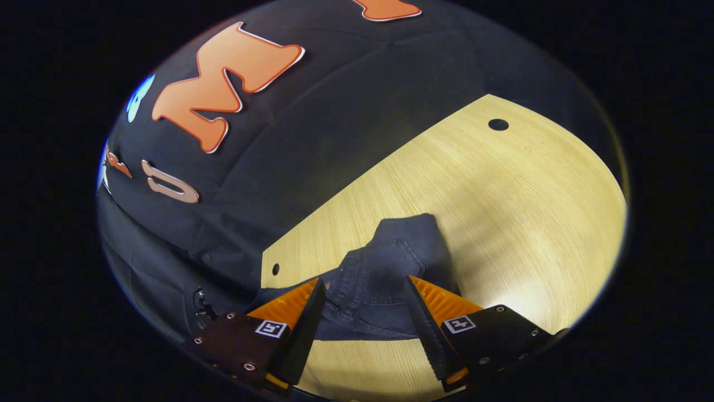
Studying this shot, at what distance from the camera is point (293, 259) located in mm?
532

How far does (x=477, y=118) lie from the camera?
0.34 meters

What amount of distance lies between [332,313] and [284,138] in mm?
431

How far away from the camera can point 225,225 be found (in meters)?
0.55

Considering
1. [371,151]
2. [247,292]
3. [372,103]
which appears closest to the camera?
[372,103]

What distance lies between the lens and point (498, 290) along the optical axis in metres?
0.16

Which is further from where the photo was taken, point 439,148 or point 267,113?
point 439,148

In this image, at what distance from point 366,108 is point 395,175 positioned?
195 mm

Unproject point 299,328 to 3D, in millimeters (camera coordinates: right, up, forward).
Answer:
(-31, -74, 70)

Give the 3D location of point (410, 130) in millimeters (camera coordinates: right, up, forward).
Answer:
(135, 222, 419)

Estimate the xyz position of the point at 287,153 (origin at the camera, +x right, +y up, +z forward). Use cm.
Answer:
(-17.2, 14.1, 39.1)

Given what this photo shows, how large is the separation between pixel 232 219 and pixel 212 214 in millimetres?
90

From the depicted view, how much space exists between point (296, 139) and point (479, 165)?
0.40 metres

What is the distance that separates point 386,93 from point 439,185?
0.25m

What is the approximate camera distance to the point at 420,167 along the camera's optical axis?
38.6cm

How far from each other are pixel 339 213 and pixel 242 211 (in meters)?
0.34

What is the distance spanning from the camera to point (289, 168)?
428 millimetres

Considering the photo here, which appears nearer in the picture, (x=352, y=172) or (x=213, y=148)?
(x=213, y=148)

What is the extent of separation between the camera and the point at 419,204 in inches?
13.40

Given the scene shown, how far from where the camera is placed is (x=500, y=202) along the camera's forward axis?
228mm

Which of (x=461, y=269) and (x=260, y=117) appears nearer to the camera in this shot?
(x=461, y=269)

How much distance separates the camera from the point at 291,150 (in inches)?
15.18

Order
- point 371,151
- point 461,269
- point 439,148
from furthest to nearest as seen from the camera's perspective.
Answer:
point 371,151, point 439,148, point 461,269
